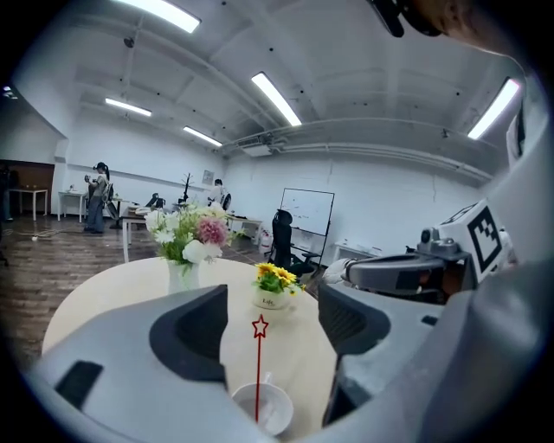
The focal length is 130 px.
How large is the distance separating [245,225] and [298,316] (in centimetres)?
377.6

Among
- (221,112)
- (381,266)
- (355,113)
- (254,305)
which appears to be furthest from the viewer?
(221,112)

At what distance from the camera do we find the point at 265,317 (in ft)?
1.330

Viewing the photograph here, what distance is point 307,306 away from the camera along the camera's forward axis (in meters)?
0.494

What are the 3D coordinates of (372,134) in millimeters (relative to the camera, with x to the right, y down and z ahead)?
(2319, -2077, 2333)

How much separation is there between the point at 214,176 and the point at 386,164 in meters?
5.535

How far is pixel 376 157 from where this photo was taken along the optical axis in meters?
2.379

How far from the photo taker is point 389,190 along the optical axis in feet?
7.278

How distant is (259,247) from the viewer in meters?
3.330

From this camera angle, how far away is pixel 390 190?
86.90 inches

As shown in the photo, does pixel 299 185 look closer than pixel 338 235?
No

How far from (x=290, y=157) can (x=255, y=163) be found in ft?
4.212

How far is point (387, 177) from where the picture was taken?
2.253 meters

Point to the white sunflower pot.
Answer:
[271,298]

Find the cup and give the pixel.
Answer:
(264, 408)

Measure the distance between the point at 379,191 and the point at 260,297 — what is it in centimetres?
312.9

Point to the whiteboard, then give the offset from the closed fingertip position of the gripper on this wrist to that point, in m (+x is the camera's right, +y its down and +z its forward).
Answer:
(305,210), offset (0.632, -0.286, 2.627)

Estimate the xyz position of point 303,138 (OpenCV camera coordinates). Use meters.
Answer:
(0.751, -2.231, 3.088)

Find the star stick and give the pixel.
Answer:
(257, 373)

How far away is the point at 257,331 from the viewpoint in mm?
333

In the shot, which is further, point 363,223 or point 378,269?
point 363,223
